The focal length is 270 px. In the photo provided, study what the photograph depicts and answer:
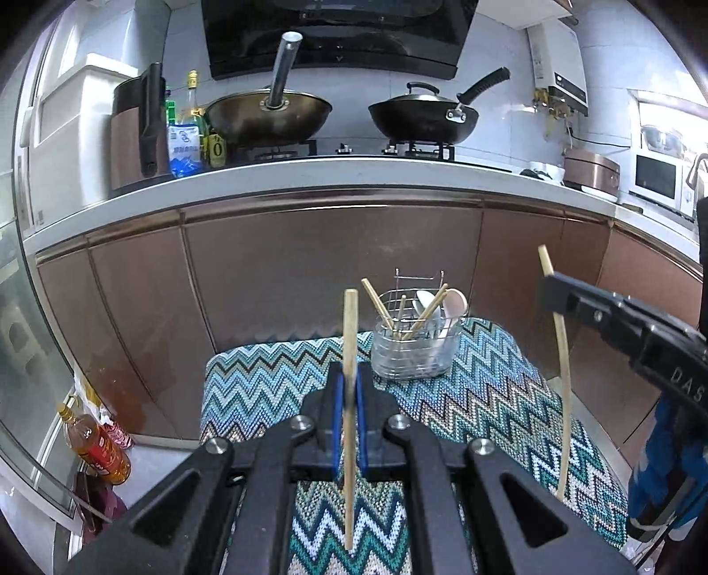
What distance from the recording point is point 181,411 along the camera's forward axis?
23.89 inches

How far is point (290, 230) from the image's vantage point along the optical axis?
43.9 centimetres

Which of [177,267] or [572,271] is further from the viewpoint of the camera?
[572,271]

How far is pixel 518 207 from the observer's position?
1.593 ft

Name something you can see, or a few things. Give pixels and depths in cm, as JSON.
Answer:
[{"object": "pale wooden chopstick", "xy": [350, 335], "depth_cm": 11.8}, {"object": "brown cabinet doors", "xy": [309, 274], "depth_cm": 48.6}, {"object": "utensil holder", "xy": [413, 354], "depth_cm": 41.0}, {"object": "zigzag-patterned cloth", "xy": [486, 398], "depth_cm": 38.7}]

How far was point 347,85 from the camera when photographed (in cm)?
76.4

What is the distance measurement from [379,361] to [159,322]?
0.458 metres

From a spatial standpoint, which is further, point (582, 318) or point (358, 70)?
point (358, 70)

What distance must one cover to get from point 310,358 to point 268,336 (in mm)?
109

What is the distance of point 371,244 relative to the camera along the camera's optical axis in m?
0.477

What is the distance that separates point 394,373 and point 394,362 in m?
0.025

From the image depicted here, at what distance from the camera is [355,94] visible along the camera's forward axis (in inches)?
31.02

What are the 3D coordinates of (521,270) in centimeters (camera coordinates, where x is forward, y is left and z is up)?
(57.1, -42.1, 6.7)

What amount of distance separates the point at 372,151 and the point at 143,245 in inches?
32.45

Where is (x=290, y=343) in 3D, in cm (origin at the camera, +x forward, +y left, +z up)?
(53.1, 12.1, -9.2)

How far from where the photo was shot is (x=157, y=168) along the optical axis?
1.278ft

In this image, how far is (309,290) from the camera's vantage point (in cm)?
50.1

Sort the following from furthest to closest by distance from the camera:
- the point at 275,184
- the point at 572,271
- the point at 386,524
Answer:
the point at 572,271 > the point at 275,184 > the point at 386,524
